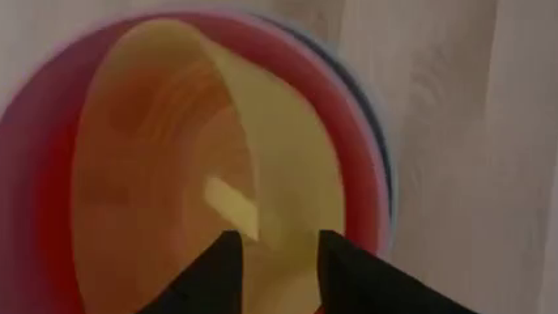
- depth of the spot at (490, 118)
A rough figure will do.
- Looks like 256 millimetres.
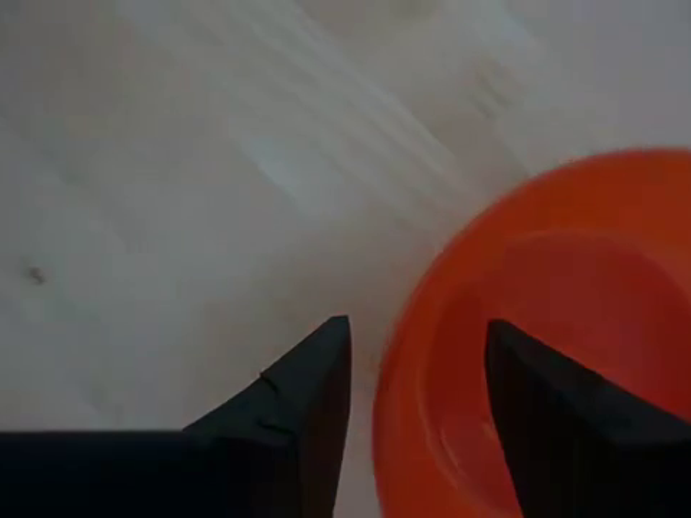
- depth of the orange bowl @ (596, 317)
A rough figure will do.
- Looks like 139 millimetres.
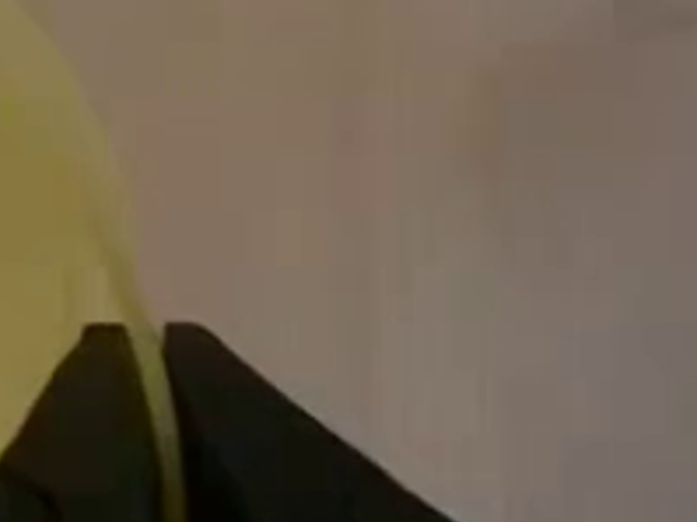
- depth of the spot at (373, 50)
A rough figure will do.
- Looks like 215 millimetres.
